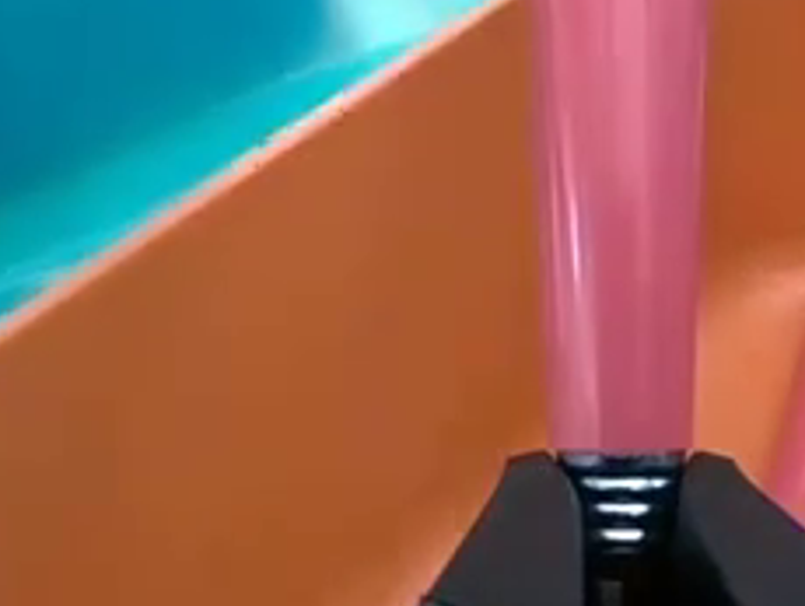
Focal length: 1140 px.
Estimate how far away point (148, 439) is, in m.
0.147
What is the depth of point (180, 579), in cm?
15.9
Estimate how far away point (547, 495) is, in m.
0.096
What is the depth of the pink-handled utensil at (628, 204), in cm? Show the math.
Physical size ≈ 1.3 cm
Edge pixels: (544, 204), (698, 204)
Size in pixels = 698 - 544 = 154 px
Distance from the camera = focal length · physical size / size in pixels = 1140 · 1.3 / 154 = 9.6 cm
